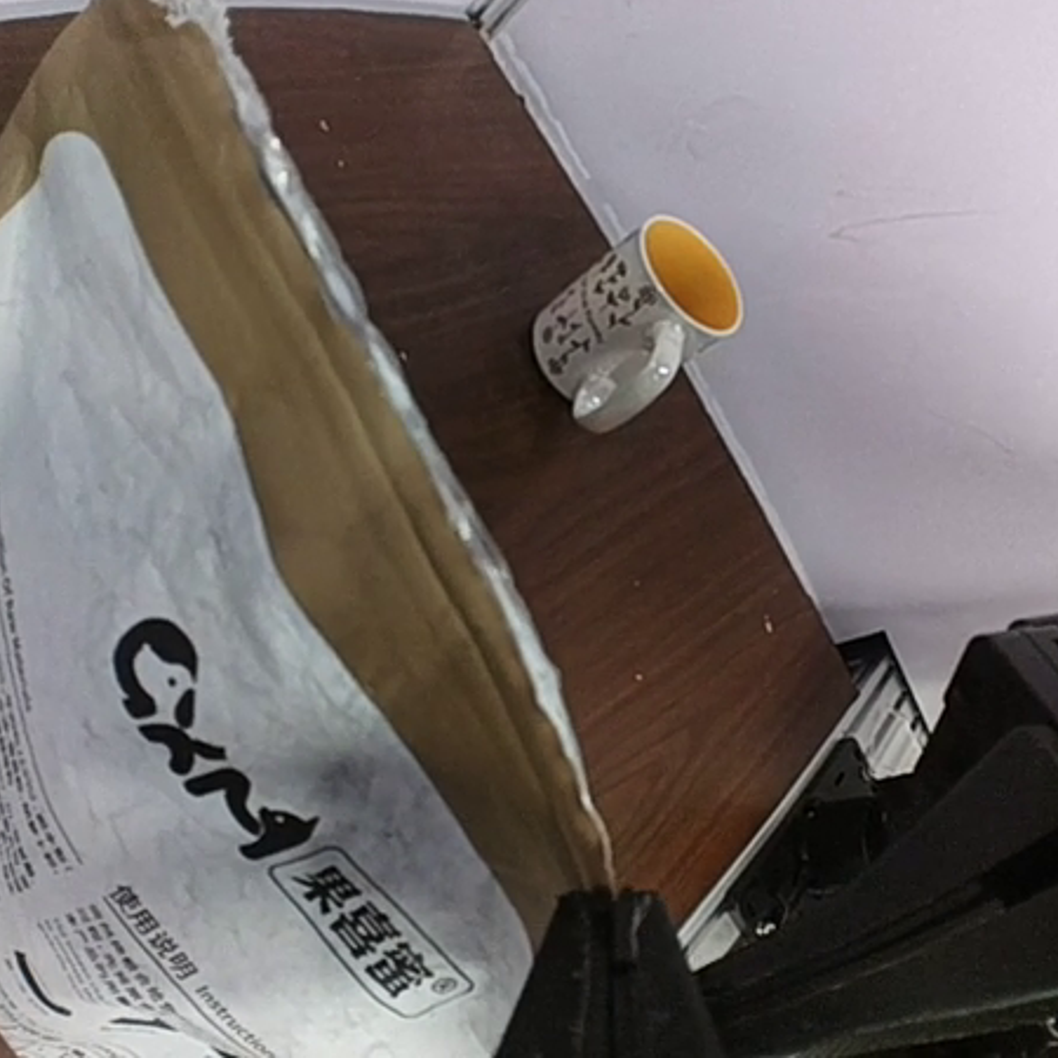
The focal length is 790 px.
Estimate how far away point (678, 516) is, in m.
0.57
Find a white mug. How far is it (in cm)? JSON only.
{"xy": [661, 295], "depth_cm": 44.5}
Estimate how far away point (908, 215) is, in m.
0.54
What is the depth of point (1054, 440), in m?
0.53
